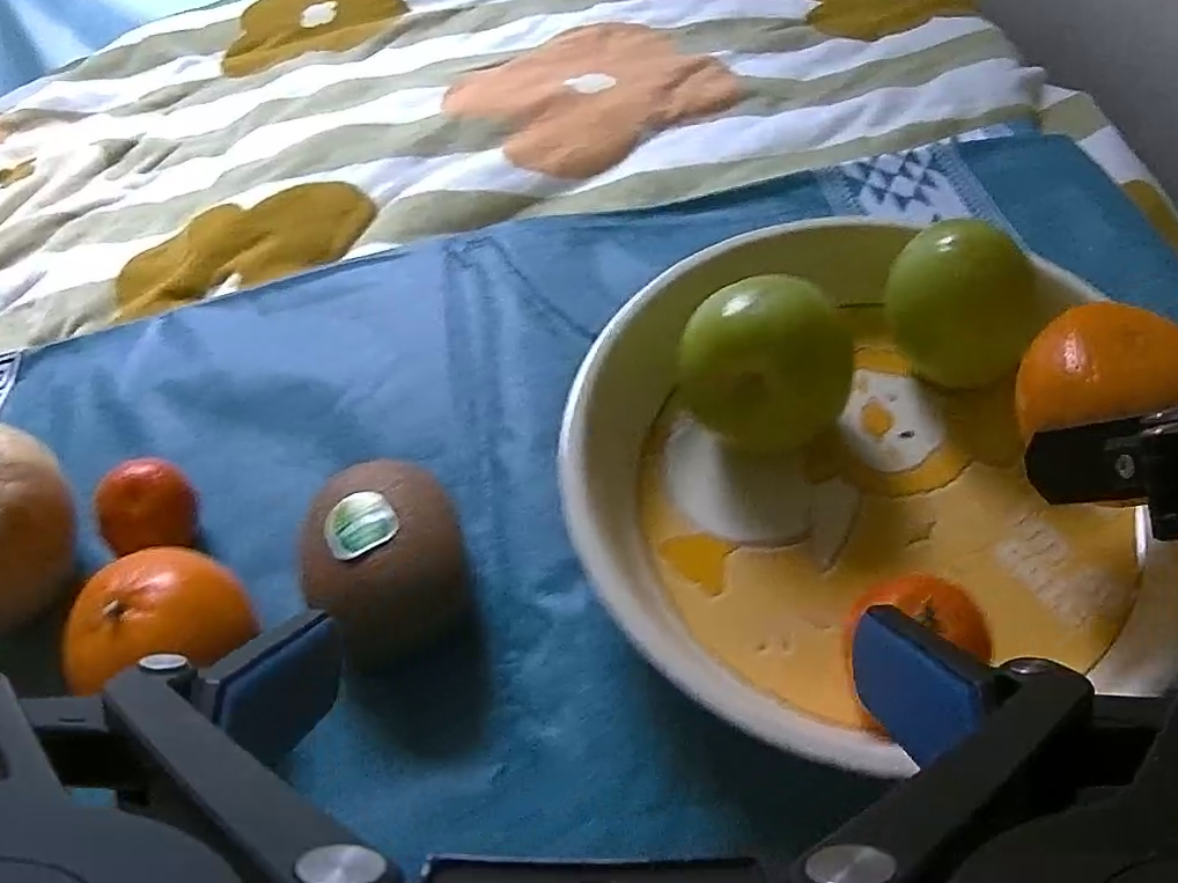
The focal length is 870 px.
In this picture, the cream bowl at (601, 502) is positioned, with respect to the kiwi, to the right.
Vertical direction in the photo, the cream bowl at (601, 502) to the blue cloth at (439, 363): up.
